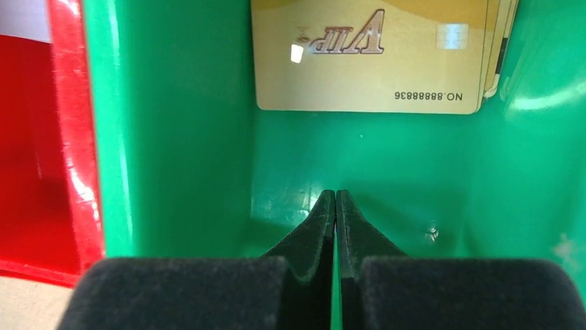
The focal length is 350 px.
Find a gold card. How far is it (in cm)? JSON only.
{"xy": [369, 29], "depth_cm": 12.7}
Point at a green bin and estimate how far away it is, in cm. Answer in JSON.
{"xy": [500, 182], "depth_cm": 12.6}
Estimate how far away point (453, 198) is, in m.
0.15
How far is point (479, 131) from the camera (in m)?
0.14
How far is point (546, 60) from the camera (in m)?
0.10
